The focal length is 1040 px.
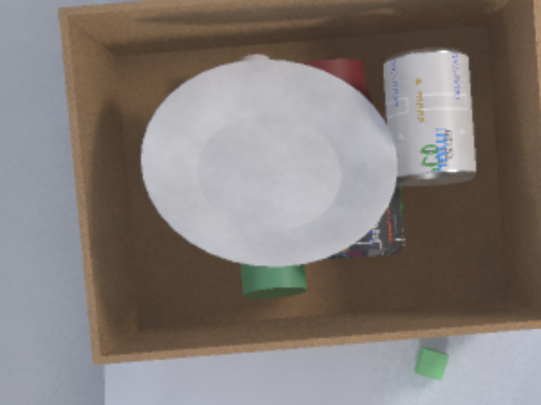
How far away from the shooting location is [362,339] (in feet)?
2.857

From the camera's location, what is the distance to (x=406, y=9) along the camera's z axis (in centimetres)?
97.3

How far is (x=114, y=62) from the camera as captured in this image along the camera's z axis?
1.090 meters

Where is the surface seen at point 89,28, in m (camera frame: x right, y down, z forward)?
(-0.159, -0.153, 0.943)

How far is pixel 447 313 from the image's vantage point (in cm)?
98.7

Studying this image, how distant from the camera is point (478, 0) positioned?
957 millimetres

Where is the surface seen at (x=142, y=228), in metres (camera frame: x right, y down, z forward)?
(-0.134, 0.028, 1.098)

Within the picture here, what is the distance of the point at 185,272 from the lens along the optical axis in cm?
109.5

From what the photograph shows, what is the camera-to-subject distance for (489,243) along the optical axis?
42.64 inches

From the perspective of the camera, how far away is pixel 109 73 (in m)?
1.053

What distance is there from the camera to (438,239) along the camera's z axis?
1.085 metres

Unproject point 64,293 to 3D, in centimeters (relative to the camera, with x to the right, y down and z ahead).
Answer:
(-38.2, 17.1, 193.3)
